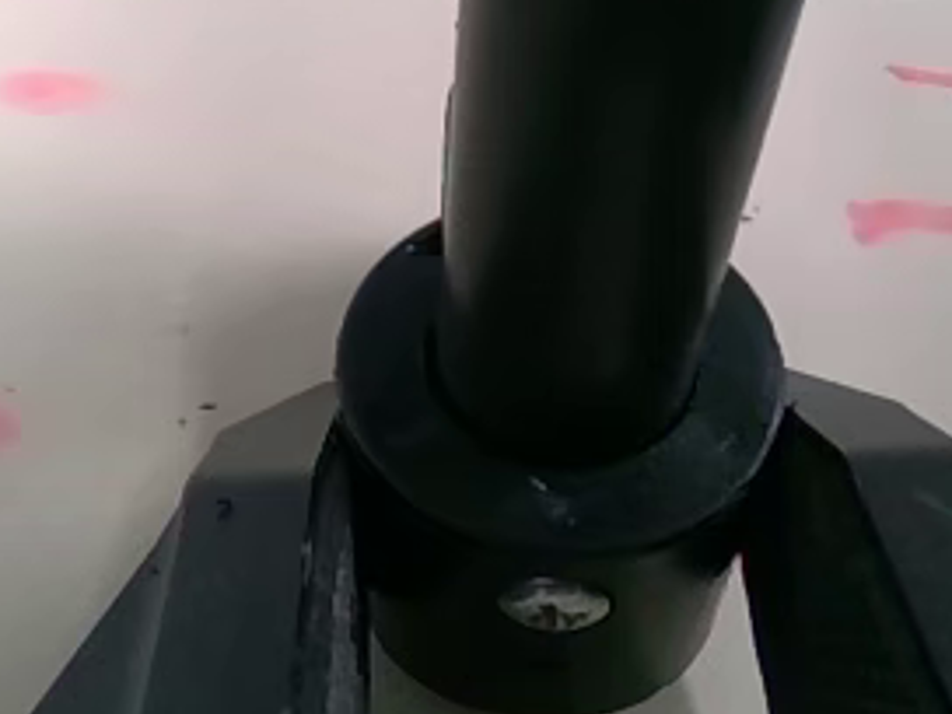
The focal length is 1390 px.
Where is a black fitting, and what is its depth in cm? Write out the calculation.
Position in the image: (540, 589)
Edge pixels: (355, 454), (735, 511)
Apparent span = sqrt((735 - 355)**2 + (511 - 454)**2) = 384 px
Real span ~ 2.2 cm
Depth = focal length * real span / apparent span = 1390 * 2.2 / 384 = 8.0 cm
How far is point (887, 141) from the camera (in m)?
0.14
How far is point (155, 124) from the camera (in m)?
0.13
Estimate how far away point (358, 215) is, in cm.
12.3
